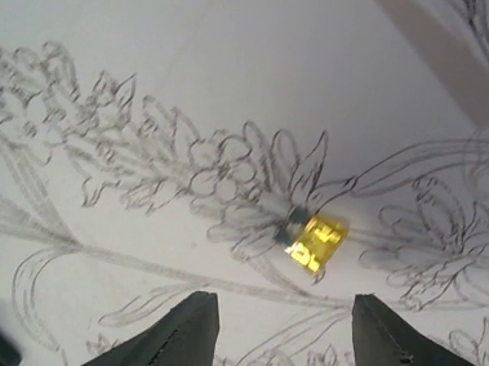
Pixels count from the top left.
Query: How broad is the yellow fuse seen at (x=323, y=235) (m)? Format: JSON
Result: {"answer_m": 0.012}
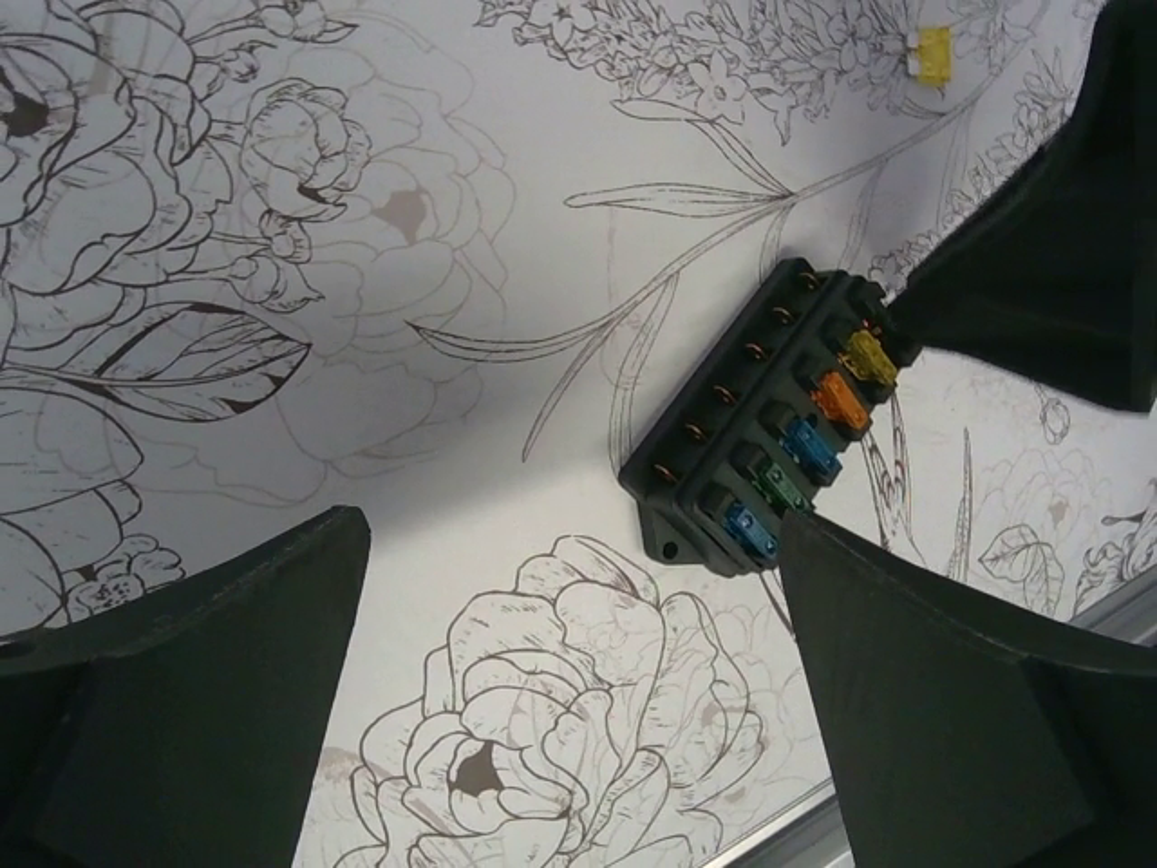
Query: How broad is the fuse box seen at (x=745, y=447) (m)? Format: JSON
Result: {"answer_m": 0.051}
